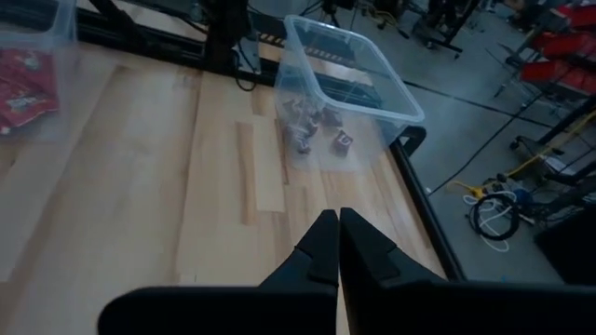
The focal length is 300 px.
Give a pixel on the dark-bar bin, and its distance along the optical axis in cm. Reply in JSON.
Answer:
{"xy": [345, 85], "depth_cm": 64.7}

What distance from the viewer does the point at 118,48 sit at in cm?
52.7

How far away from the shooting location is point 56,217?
0.316 metres

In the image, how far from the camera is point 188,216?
37.3cm

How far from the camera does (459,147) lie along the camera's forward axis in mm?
2629

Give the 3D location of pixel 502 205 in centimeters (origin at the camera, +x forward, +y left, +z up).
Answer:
(207.9, -139.2, -24.9)

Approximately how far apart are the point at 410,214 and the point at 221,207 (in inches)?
12.64

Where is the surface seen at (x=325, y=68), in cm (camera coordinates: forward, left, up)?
(62.2, -5.0, 20.7)

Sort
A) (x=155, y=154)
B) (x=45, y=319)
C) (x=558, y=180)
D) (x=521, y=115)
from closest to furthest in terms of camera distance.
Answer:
(x=45, y=319) → (x=155, y=154) → (x=558, y=180) → (x=521, y=115)

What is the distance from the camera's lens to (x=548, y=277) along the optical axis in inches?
75.15

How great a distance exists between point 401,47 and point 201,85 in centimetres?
387.0

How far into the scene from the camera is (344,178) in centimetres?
52.4

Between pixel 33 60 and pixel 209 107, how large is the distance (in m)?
0.251

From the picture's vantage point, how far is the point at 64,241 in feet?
1.000

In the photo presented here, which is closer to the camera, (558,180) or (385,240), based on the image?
(385,240)

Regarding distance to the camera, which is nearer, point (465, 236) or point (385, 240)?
point (385, 240)

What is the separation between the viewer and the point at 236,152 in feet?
1.546

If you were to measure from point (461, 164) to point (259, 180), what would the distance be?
2.414 m
